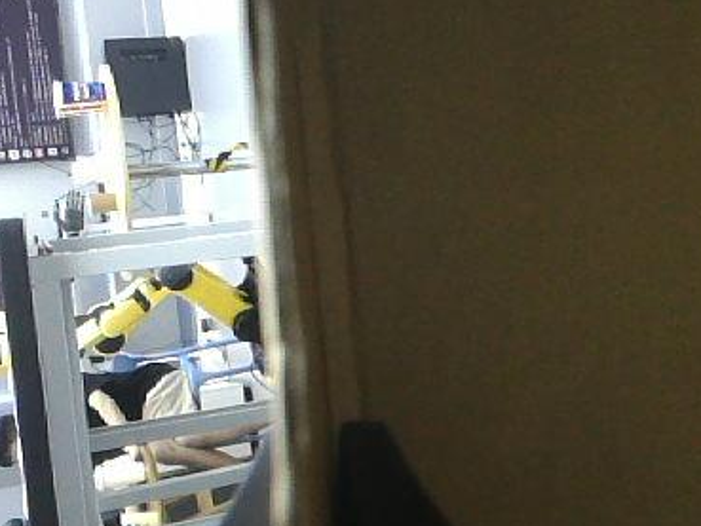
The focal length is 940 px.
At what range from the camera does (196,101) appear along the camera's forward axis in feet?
12.92

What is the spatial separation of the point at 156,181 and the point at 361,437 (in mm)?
3922

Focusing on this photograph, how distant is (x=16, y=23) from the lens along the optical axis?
464.6 centimetres

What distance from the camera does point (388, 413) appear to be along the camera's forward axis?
145 mm

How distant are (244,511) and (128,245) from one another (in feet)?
5.52

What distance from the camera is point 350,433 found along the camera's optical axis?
112 mm

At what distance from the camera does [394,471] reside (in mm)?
102

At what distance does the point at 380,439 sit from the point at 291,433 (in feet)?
0.04

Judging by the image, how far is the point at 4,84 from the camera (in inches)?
182.72

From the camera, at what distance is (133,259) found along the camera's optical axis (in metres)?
1.73

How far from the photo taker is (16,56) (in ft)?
15.26

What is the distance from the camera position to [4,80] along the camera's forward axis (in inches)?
182.68

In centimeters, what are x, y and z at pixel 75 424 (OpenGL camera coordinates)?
(-44.8, -26.3, -152.2)

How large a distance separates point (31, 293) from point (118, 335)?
120.6 cm

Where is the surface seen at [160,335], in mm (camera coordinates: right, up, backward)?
(-882, -336, -4335)

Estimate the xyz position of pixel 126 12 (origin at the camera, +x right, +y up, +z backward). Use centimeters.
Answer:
(-113.8, 127.6, -472.8)
